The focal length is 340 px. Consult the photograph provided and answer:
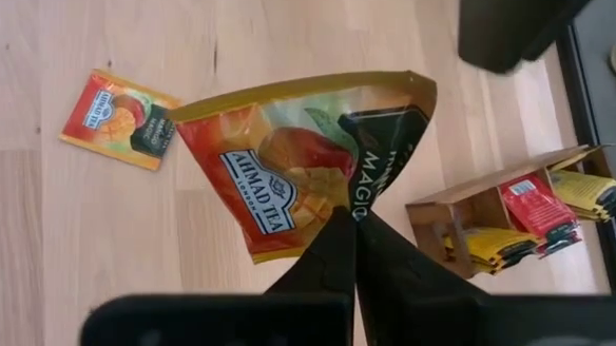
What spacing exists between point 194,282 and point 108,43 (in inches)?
8.47

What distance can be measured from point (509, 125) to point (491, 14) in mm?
425

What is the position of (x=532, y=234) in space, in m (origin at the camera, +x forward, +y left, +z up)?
(0.321, -0.216, -0.059)

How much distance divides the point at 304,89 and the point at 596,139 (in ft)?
1.737

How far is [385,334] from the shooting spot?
0.068 metres

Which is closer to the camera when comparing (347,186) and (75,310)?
(347,186)

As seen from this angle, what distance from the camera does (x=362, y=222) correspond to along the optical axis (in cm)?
9.8

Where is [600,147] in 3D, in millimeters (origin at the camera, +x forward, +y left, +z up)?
(381, -338, 30)

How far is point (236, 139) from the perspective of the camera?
0.100 m

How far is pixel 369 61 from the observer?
1.239 feet

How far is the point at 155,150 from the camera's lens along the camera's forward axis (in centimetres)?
29.2

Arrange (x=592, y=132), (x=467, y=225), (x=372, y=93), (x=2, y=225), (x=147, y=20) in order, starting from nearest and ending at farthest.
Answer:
1. (x=372, y=93)
2. (x=2, y=225)
3. (x=147, y=20)
4. (x=467, y=225)
5. (x=592, y=132)

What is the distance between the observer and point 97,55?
29.2 cm

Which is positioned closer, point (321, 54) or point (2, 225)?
point (2, 225)

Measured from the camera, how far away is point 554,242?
33.2cm

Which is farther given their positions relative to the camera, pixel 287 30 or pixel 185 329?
pixel 287 30

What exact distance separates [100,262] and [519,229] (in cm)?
38.3

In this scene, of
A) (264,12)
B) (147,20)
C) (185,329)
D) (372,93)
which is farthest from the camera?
(264,12)

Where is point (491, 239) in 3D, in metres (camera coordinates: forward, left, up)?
(0.325, -0.177, -0.065)

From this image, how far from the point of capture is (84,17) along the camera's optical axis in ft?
0.964

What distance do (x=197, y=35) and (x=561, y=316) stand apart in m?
0.346

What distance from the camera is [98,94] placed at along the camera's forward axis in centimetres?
28.3

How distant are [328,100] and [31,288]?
0.279 m
